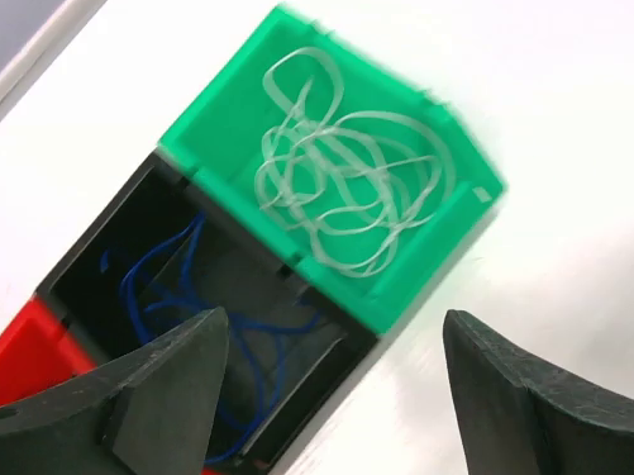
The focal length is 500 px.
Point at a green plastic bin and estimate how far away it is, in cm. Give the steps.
Pixel: (214, 139)
Edges: (227, 65), (447, 256)
Size in pixels = sqrt((447 - 227)**2 + (256 - 65)**2) = 291 px
Physical size ~ 18.0 cm
Distance from the camera = focal length * physical size / size in pixels = 500 * 18.0 / 291 = 30.9 cm
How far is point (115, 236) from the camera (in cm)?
31.7
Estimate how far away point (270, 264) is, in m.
0.274
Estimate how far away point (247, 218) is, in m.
0.283
